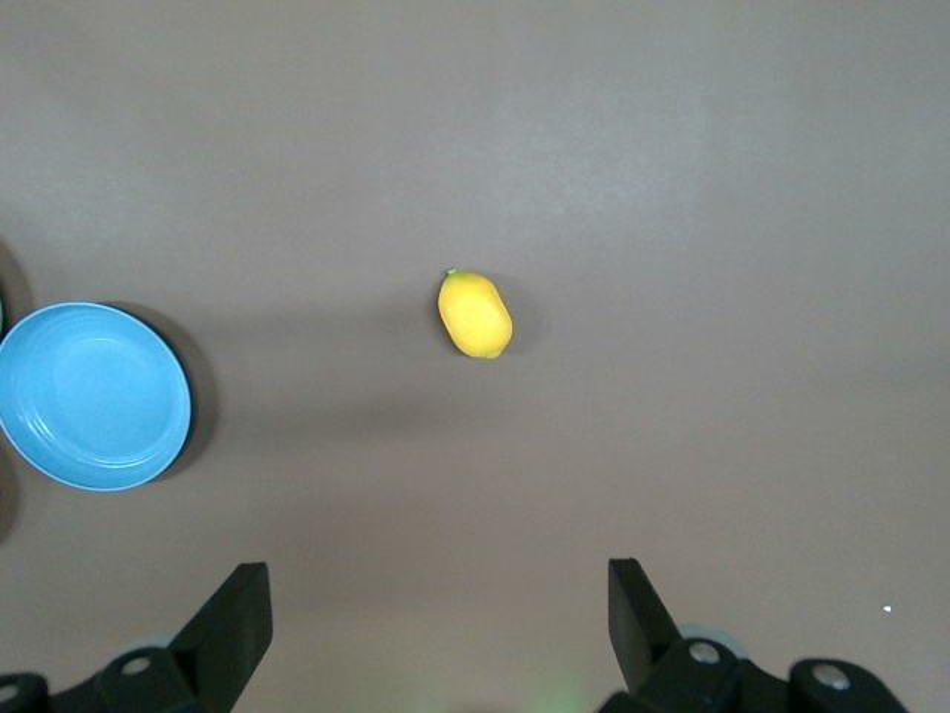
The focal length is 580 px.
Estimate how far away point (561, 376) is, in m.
0.598
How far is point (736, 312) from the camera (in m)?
0.583
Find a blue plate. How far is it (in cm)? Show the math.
Position in the image: (94, 386)
Edge pixels: (95, 305), (95, 489)
Span in the image = 489 - 305 = 184 px
True span: about 19.3 cm
Distance = focal length * true span / span in the image = 580 * 19.3 / 184 = 60.8 cm
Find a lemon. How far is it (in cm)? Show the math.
Position in the image: (477, 318)
Edge pixels: (451, 269), (495, 357)
Span in the image = sqrt((495 - 451)^2 + (357 - 269)^2) = 98 px
True span: about 9.4 cm
Distance = focal length * true span / span in the image = 580 * 9.4 / 98 = 55.6 cm
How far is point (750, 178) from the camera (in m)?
0.555
